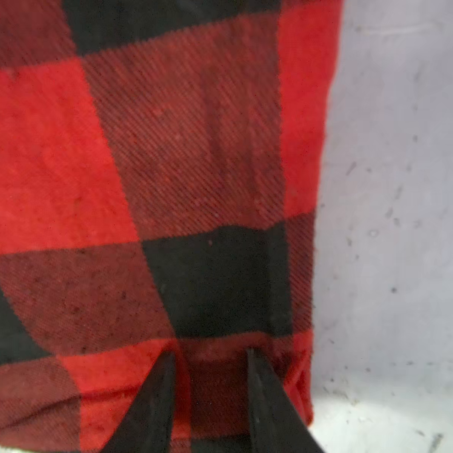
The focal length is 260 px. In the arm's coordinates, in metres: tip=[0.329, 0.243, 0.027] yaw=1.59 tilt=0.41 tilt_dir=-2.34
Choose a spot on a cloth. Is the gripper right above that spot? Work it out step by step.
Cloth: pixel (85, 147)
Spot straight below the gripper: (206, 362)
Gap right in the picture ≈ -0.031 m
Gap up in the picture ≈ 0.073 m
Picture right, in the arm's axes = (cos(yaw), sin(yaw)) = (cos(1.59), sin(1.59)) = (-0.019, 1.000)
Picture up, in the arm's axes = (-sin(yaw), cos(yaw)) = (-1.000, -0.019)
Move = gap right × picture right + gap up × picture up = -0.031 × (-0.019, 1.000) + 0.073 × (-1.000, -0.019) = (-0.072, -0.032) m
Goal = tip + move = (0.329, 0.243) + (-0.072, -0.032) = (0.257, 0.211) m
Distance to move = √((-0.072)² + (-0.032)²) = 0.079 m
Lined up (within 0.02 m)? 0.079 ≥ 0.02, so no
